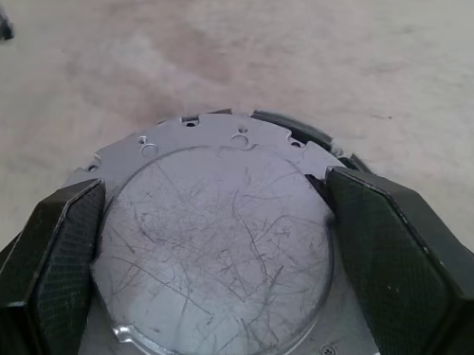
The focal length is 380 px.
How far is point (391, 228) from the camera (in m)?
0.070
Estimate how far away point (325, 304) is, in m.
0.081
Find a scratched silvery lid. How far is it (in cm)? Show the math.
Pixel: (212, 268)
Edge pixels: (95, 262), (331, 258)
Apparent size = √((331 - 95)² + (262 - 258)²) = 236 px
Actual size ≈ 5.4 cm
Distance from the camera = focal length × actual size / apparent size = 380 × 5.4 / 236 = 8.7 cm
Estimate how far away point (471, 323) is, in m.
0.054
